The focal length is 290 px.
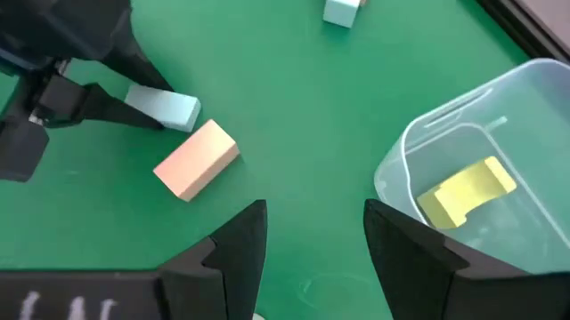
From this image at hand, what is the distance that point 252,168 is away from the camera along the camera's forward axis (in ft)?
0.801

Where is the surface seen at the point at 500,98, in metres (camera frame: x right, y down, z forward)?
(0.169, -0.050, 0.225)

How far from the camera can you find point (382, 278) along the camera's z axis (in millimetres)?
89

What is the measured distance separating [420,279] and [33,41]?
0.684 feet

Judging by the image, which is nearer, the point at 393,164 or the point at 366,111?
the point at 393,164

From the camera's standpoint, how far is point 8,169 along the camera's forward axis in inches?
5.96

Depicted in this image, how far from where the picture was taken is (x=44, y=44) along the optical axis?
0.501 feet

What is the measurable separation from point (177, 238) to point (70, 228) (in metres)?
0.085

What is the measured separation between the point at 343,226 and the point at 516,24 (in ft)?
0.873

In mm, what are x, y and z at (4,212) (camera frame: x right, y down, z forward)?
(-224, 41, 228)

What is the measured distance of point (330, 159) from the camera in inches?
9.79

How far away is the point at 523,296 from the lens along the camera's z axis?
0.139 feet

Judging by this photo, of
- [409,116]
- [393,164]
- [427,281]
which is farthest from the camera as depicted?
[409,116]

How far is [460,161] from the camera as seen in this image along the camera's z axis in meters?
0.254

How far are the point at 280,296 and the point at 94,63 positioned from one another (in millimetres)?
267

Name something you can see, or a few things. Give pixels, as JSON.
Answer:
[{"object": "clear tray", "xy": [463, 142]}]

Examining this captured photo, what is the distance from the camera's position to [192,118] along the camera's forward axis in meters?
0.248

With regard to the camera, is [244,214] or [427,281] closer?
[427,281]
